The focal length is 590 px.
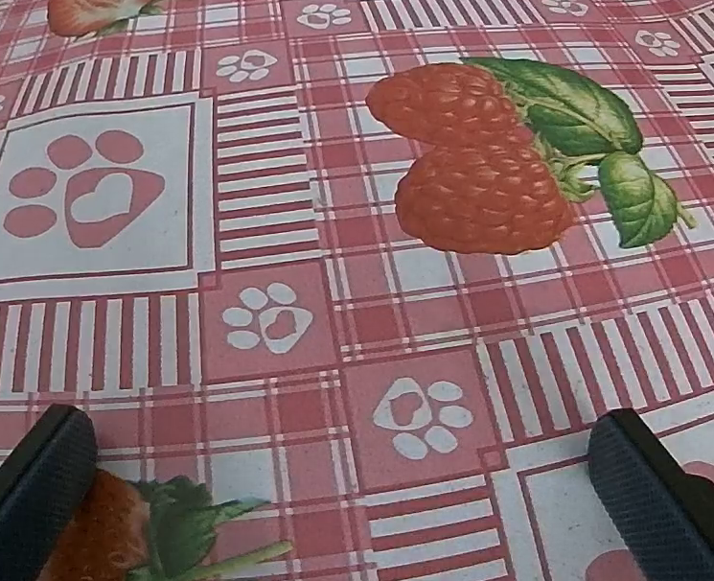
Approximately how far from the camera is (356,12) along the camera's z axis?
0.655ft

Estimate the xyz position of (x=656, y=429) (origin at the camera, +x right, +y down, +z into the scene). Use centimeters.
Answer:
(6.6, 3.2, 11.6)

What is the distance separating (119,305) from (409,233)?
72mm

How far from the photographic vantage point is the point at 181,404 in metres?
0.119

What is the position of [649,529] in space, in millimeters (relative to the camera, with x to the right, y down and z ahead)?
(49, 41, 85)

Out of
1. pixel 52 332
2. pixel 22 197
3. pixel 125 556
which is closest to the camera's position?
pixel 125 556

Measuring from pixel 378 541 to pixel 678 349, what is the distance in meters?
0.082

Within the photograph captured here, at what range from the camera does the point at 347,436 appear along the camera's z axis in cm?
11.7

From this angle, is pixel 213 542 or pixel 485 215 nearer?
pixel 213 542

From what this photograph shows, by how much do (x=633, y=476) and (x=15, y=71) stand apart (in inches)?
8.89

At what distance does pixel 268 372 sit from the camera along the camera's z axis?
0.124 metres

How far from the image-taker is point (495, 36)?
0.629 feet

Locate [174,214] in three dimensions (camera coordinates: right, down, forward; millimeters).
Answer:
(-47, -19, 146)

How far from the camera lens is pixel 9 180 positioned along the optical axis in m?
0.150

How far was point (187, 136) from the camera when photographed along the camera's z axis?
0.530ft

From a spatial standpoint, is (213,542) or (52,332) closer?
(213,542)

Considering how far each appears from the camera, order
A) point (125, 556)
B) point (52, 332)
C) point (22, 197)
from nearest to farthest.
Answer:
point (125, 556) < point (52, 332) < point (22, 197)

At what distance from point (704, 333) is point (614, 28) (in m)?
0.134

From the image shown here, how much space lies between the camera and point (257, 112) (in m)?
0.166

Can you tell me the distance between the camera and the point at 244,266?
138mm

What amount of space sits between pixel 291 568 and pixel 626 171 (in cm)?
13.6

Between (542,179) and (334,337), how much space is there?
73 millimetres

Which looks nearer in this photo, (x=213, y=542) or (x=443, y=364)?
(x=213, y=542)
